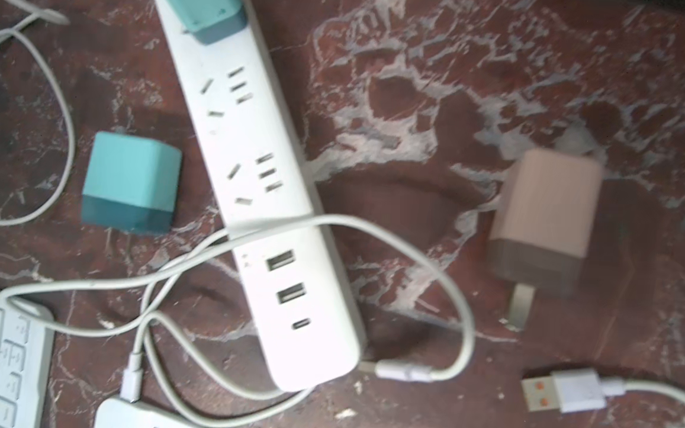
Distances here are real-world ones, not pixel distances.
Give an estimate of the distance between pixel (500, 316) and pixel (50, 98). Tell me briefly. It comes to 28.3 centimetres.
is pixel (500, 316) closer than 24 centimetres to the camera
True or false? True.
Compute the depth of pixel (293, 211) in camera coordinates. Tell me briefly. It's roughly 17.3 centimetres from the lens.
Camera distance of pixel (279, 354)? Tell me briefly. Somewhere near 16.8 centimetres.
